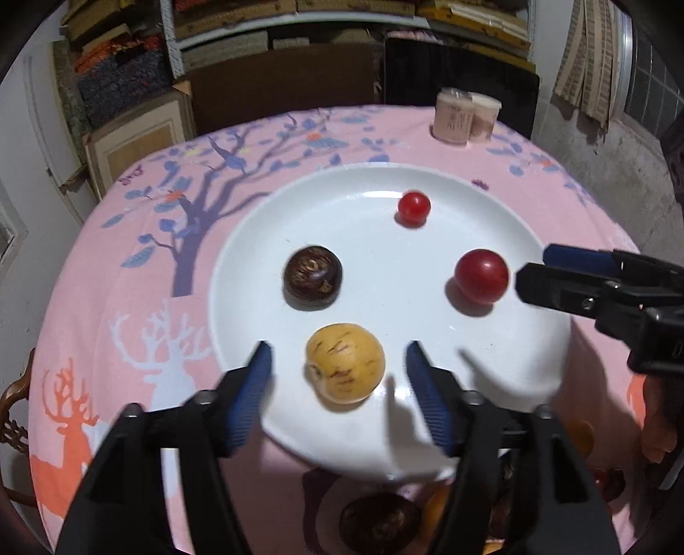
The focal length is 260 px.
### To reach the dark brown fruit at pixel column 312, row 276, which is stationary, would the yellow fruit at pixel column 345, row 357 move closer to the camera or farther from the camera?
Farther

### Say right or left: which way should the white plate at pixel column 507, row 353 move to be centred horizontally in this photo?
Left

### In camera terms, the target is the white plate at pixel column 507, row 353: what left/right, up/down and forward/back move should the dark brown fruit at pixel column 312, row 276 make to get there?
0.132 meters right, 0.053 meters down, 0.018 meters back

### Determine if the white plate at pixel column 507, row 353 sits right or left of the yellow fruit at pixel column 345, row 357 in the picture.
Right

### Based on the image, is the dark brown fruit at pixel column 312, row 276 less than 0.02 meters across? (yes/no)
No

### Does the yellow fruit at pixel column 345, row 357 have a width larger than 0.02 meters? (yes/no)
Yes

